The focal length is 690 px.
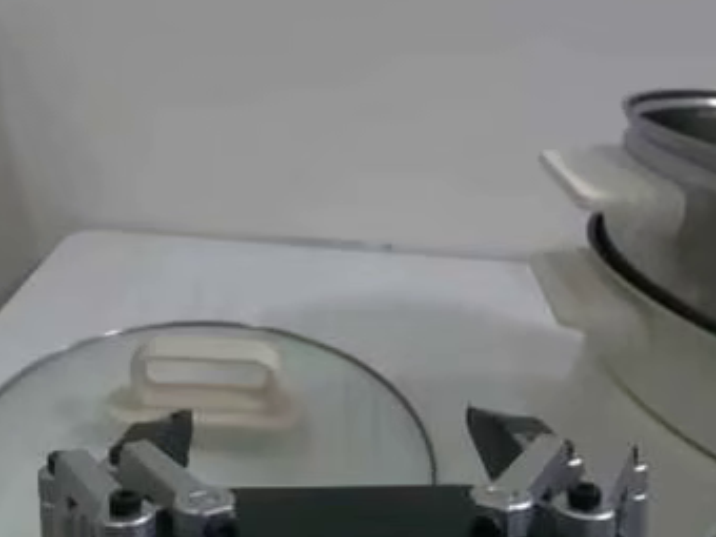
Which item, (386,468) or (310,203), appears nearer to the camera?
(386,468)

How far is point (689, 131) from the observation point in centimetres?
44.8

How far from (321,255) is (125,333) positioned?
242 mm

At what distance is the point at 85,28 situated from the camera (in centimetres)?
64.2

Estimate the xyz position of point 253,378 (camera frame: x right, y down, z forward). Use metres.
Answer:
(-0.061, 0.063, 0.399)

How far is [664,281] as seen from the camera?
0.328 meters

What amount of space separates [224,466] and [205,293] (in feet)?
0.756

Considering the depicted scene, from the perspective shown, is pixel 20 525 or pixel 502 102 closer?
pixel 20 525

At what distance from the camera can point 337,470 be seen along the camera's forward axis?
41.3 centimetres

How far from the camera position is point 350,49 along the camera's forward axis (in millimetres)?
663

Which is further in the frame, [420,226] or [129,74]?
[420,226]

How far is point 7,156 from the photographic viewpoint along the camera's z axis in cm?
68.6

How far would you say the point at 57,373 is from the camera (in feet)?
1.530

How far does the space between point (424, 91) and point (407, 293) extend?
19.9 centimetres

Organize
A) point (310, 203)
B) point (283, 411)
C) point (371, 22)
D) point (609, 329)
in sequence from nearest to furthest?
point (609, 329), point (283, 411), point (371, 22), point (310, 203)

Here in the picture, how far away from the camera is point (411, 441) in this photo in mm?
446

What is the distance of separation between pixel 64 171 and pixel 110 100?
93 millimetres

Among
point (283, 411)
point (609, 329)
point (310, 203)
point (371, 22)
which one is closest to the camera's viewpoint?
point (609, 329)

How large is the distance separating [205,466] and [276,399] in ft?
0.188

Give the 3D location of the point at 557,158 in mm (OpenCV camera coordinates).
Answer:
(102, -57, 369)

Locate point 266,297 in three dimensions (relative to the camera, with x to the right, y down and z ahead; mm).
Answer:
(-83, 26, 611)

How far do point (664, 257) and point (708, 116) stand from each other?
0.582 ft

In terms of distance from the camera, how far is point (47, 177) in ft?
2.285
